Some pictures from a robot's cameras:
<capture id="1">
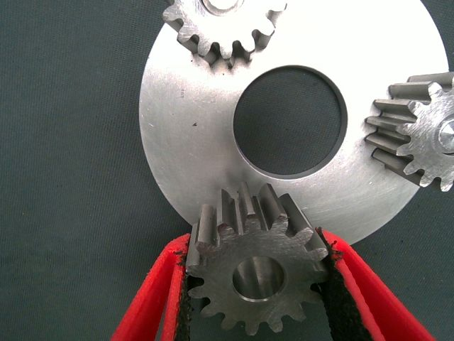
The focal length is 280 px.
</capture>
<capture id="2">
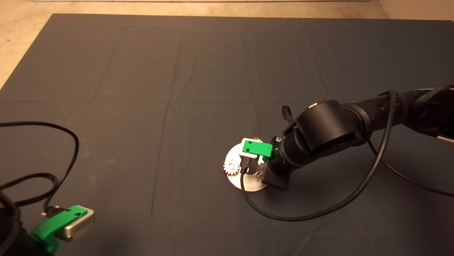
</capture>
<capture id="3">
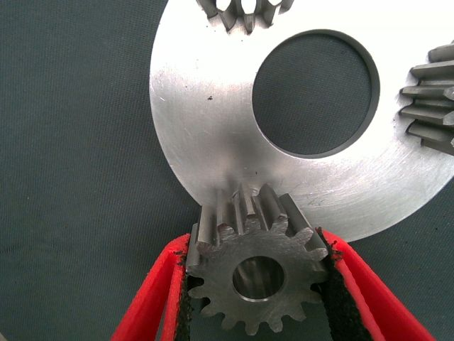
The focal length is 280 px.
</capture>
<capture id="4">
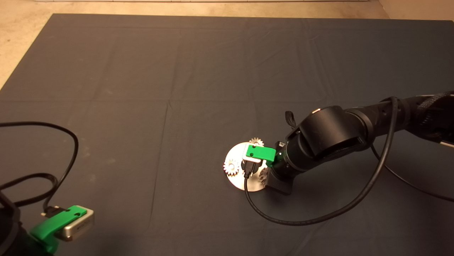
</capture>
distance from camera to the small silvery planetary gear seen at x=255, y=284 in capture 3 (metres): 0.083
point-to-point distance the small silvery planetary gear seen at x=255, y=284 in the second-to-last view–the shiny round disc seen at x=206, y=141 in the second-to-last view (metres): 0.061
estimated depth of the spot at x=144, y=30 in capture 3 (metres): 0.111
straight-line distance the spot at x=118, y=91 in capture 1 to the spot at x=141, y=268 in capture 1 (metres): 0.095
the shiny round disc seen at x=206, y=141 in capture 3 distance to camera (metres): 0.117
